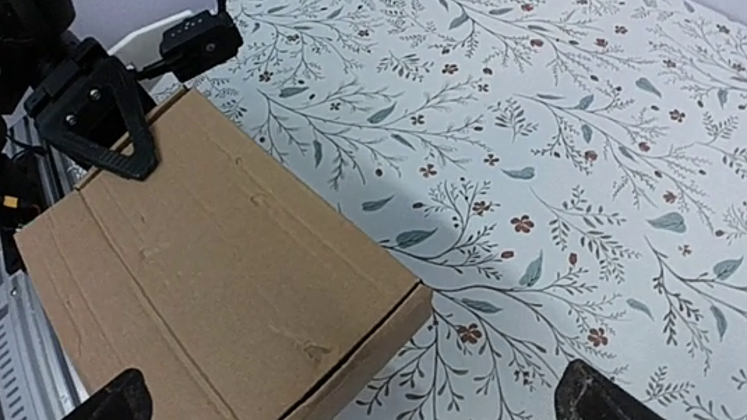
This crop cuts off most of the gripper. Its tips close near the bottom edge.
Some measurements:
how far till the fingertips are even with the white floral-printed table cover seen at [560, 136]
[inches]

11.7 inches.

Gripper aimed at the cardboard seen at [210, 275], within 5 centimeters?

No.

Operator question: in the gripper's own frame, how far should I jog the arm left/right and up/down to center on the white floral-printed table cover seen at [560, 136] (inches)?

7.4 inches to the right, 2.5 inches down.

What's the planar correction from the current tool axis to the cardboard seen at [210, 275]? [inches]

2.4 inches to the left, 1.8 inches down.

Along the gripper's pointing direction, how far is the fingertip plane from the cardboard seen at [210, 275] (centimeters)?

9.6 centimeters.

